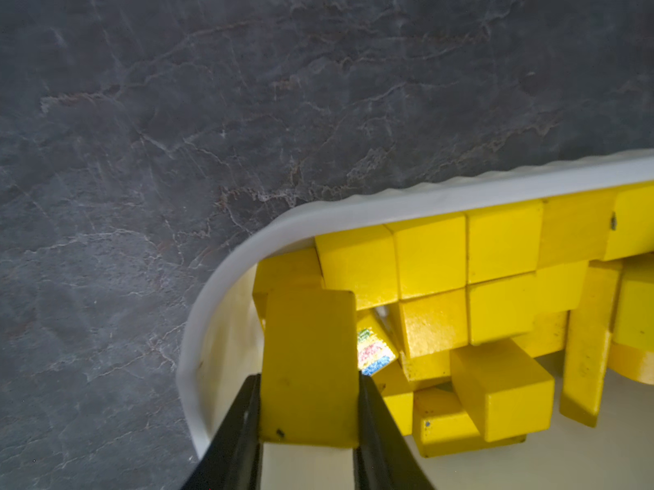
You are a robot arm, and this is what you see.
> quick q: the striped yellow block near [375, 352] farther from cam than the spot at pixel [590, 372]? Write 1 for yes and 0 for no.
0
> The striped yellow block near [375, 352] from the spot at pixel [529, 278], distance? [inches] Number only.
2.9
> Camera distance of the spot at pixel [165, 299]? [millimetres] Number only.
138
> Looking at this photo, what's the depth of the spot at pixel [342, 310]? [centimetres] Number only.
9.1
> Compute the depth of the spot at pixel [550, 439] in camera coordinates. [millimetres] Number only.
165
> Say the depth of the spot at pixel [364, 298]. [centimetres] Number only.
11.8
